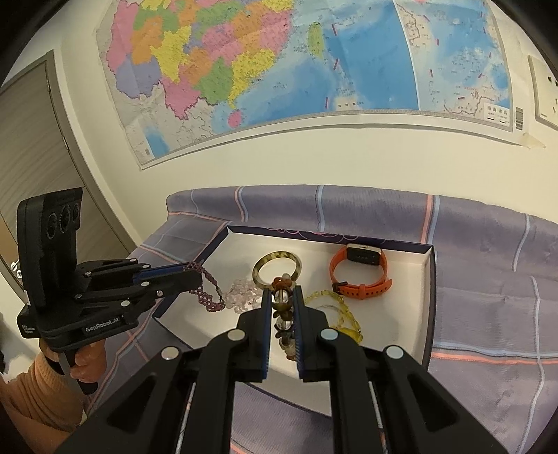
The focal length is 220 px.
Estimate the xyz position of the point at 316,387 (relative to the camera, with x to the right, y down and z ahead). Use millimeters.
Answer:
(32, 129, 156)

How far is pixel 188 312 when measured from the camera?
0.859ft

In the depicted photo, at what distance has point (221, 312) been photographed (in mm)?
249

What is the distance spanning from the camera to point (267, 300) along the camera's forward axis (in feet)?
0.349

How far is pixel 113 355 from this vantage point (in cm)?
22.5

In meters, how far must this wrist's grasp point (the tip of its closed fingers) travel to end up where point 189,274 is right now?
0.087

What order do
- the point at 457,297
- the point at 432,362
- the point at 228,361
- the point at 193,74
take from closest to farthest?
the point at 228,361 → the point at 432,362 → the point at 457,297 → the point at 193,74

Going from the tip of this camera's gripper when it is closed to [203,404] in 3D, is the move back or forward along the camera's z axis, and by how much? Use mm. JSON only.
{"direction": "back", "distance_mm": 84}

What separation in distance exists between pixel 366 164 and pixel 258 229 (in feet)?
0.597

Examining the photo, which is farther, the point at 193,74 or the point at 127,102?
the point at 127,102

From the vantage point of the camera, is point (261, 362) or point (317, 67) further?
point (317, 67)

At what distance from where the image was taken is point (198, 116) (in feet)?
1.124

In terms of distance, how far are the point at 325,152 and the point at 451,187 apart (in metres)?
0.189

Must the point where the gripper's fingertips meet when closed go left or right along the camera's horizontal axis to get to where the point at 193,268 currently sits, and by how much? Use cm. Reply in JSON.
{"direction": "left", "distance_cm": 7.8}

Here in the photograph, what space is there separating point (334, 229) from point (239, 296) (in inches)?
7.12

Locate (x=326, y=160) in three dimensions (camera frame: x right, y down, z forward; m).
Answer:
(0.068, -0.119, 0.294)

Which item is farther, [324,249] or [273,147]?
[273,147]

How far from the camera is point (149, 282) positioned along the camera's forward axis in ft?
0.471

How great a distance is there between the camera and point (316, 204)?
32.8 centimetres

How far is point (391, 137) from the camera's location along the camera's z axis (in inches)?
8.67

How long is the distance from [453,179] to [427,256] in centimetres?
11.5

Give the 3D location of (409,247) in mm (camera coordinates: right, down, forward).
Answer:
(144, 6, 208)

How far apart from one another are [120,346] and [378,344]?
1.176 feet

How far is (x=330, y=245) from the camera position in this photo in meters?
0.262

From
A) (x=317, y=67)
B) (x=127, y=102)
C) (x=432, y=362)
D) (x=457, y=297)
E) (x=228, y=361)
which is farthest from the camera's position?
(x=127, y=102)

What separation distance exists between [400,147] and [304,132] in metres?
0.137

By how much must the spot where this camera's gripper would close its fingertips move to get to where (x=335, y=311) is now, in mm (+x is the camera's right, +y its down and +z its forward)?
(56, 35, 79)
